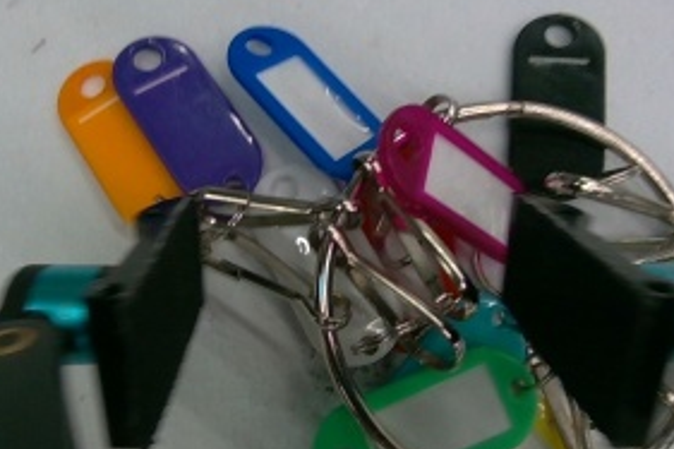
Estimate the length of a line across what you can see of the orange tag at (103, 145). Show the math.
True size ≈ 1.5 cm
Edge pixels: (82, 157), (137, 127)
Apparent size = √((137 − 82)² + (157 − 127)²) = 63 px
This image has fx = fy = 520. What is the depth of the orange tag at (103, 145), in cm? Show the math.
Distance = focal length × true size ÷ apparent size = 520 × 1.5 ÷ 63 = 12.4 cm
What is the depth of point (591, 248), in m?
0.071
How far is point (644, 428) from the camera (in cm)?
6.5
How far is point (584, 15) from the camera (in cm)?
13.4
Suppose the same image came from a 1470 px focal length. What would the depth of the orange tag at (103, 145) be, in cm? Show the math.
Distance = focal length × true size ÷ apparent size = 1470 × 1.5 ÷ 63 = 35.0 cm
